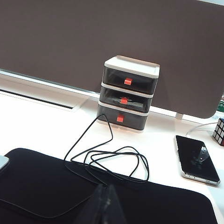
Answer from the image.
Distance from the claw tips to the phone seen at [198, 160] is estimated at 406 millimetres.
